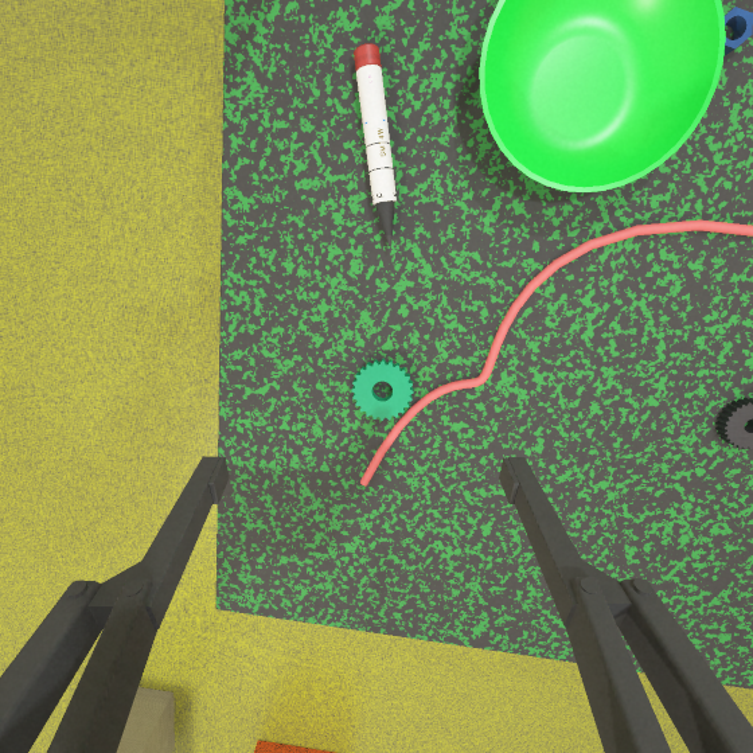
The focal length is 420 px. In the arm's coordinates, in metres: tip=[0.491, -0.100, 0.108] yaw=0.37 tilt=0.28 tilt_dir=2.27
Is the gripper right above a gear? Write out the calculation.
Gear: pixel (382, 375)
Spot straight below the gripper: (385, 373)
Gap right in the image ≈ -0.002 m
Gap up in the image ≈ -0.002 m
Image right, in the arm's axes = (cos(yaw), sin(yaw)) = (cos(0.37), sin(0.37)) = (0.932, 0.362)
Image up, in the arm's axes = (-sin(yaw), cos(yaw)) = (-0.362, 0.932)
Move = gap right × image right + gap up × image up = -0.002 × (0.932, 0.362) + (-0.002) × (-0.362, 0.932) = (-0.001, -0.003) m
Goal = tip + move = (0.491, -0.100) + (-0.001, -0.003) = (0.490, -0.103) m
Distance to move = √((-0.001)² + (-0.003)²) = 0.003 m
Lined up (within 0.02 m)? 0.003 < 0.02, so yes
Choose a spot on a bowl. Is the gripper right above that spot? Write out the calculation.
Bowl: pixel (597, 85)
Spot straight below the gripper: (385, 373)
Gap right in the image ≈ 0.134 m
Gap up in the image ≈ 0.195 m
Image right, in the arm's axes = (cos(yaw), sin(yaw)) = (cos(0.37), sin(0.37)) = (0.932, 0.362)
Image up, in the arm's axes = (-sin(yaw), cos(yaw)) = (-0.362, 0.932)
Move = gap right × image right + gap up × image up = 0.134 × (0.932, 0.362) + 0.195 × (-0.362, 0.932) = (0.054, 0.230) m
Goal = tip + move = (0.491, -0.100) + (0.054, 0.230) = (0.545, 0.130) m
Distance to move = √(0.054² + 0.230²) = 0.236 m
Lined up (within 0.02 m)? 0.236 ≥ 0.02, so no
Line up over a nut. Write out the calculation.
Nut: pixel (738, 27)
Spot straight below the gripper: (385, 373)
Gap right in the image ≈ 0.213 m
Gap up in the image ≈ 0.224 m
Image right, in the arm's axes = (cos(yaw), sin(yaw)) = (cos(0.37), sin(0.37)) = (0.932, 0.362)
Image up, in the arm's axes = (-sin(yaw), cos(yaw)) = (-0.362, 0.932)
Move = gap right × image right + gap up × image up = 0.213 × (0.932, 0.362) + 0.224 × (-0.362, 0.932) = (0.117, 0.286) m
Goal = tip + move = (0.491, -0.100) + (0.117, 0.286) = (0.608, 0.186) m
Distance to move = √(0.117² + 0.286²) = 0.309 m
Lined up before the move (within 0.02 m)? 0.309 ≥ 0.02, so no
